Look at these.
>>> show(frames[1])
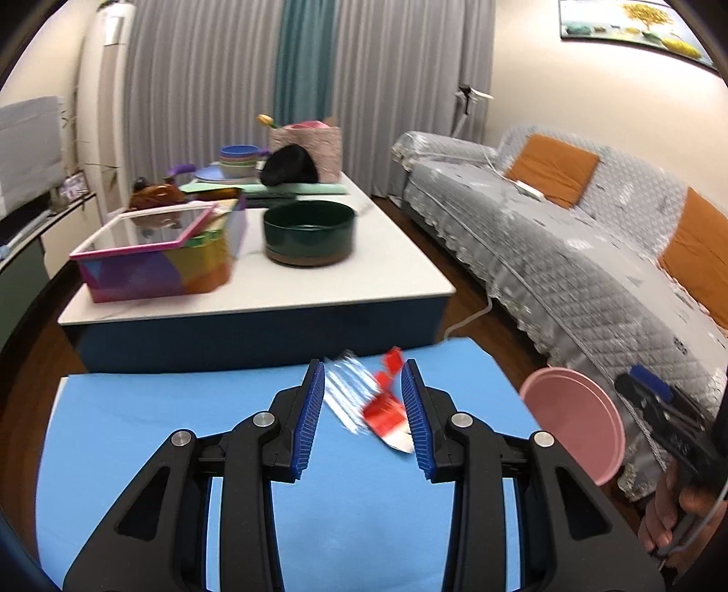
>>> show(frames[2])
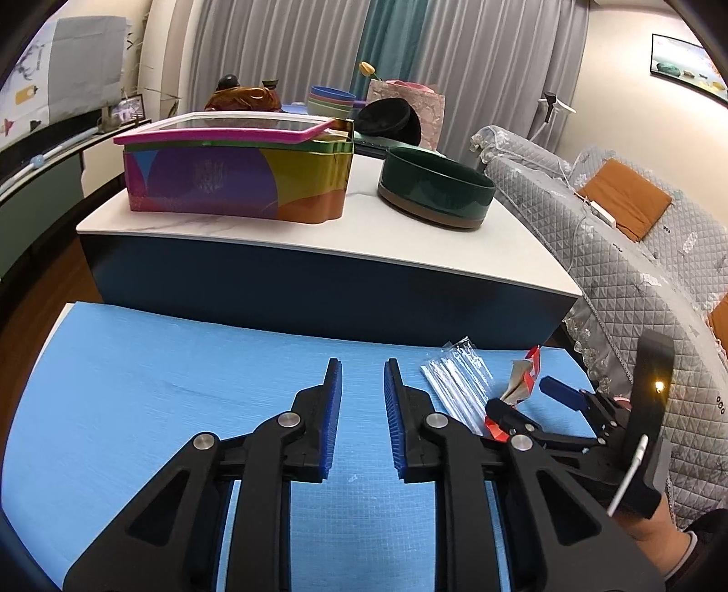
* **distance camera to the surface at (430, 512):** 0.16 m.
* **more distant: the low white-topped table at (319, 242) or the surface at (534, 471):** The low white-topped table at (319, 242).
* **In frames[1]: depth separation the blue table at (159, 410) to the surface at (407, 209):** 1.46 m.
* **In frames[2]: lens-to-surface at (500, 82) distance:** 1.44 m.
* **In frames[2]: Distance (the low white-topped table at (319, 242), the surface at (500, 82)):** 2.23 m.
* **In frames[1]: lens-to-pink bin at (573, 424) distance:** 0.42 m.
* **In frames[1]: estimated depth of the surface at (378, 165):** 2.03 m.
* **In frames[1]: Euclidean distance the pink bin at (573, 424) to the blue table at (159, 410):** 0.73 m.
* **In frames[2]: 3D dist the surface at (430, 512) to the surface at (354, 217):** 0.27 m.
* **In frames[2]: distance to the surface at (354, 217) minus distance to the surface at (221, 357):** 0.03 m.
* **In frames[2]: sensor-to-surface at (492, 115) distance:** 1.63 m.
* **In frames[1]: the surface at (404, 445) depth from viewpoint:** 0.27 m.
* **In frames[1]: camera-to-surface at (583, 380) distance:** 0.41 m.
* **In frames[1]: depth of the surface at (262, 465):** 0.06 m.
